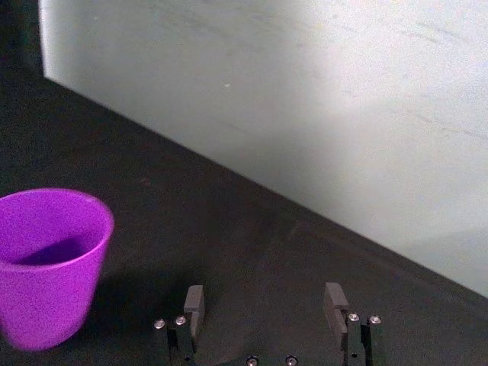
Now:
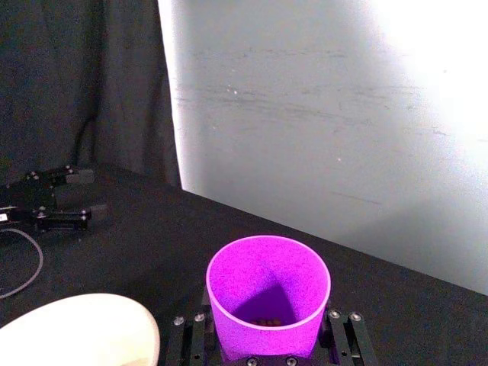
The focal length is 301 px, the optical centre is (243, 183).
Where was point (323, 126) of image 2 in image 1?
[217, 45]
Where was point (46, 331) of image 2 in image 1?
out of view
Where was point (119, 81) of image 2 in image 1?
out of view
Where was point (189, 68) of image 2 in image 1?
out of view
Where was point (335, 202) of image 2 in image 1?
[216, 129]
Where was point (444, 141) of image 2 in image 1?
[320, 86]
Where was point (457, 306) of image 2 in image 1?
[288, 216]
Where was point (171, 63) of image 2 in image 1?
out of view
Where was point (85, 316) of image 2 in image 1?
out of view
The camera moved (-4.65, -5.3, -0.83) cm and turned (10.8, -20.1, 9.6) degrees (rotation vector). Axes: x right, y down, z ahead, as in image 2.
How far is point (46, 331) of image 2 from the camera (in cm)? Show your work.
Match in image 1: out of view, so can't triangulate
Depth: about 24.6 cm
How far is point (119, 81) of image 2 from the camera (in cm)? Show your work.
Match in image 1: out of view, so can't triangulate
Depth: about 85.5 cm
